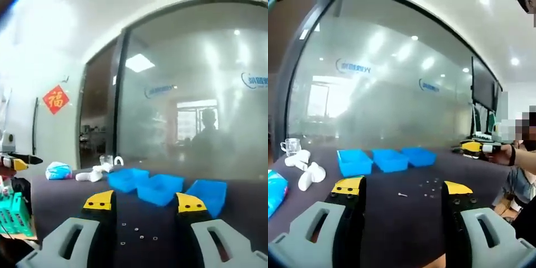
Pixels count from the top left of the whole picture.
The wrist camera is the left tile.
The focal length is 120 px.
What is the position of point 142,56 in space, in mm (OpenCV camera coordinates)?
(49, -647, 838)

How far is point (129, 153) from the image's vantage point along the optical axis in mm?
899

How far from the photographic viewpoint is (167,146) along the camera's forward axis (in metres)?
0.68

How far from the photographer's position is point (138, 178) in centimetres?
46.2

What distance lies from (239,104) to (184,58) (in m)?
0.44

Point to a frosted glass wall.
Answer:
(214, 106)

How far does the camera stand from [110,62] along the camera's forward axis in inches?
48.53

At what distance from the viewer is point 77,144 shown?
5.388ft

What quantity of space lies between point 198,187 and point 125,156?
0.65m

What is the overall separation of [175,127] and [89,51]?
1966 millimetres

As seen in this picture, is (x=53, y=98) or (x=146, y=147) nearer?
(x=146, y=147)

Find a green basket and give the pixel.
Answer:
[3, 217]

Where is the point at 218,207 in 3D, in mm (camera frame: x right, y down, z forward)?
(203, 180, 192)

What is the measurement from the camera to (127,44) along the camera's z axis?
980mm

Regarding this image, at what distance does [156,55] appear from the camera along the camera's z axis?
2.445 feet

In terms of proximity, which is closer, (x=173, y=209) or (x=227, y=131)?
(x=173, y=209)

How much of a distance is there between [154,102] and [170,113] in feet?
0.48

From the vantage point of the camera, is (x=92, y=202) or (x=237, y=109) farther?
(x=237, y=109)

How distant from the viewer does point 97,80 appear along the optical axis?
55.58 inches
